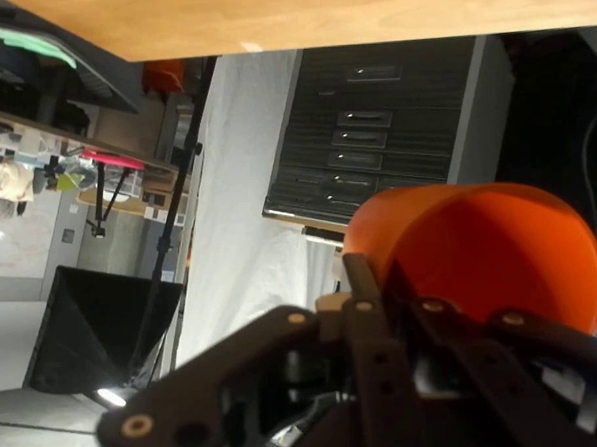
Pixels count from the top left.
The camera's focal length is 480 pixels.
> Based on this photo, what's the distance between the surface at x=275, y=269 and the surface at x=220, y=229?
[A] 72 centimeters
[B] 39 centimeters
[B]
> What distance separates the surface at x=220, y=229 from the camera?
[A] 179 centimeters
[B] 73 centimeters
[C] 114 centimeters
[A]
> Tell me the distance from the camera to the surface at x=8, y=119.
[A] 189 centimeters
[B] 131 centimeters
[A]
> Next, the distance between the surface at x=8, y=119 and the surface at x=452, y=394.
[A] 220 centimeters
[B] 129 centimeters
[A]
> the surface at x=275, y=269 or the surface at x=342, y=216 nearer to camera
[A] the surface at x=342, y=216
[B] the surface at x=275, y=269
[A]
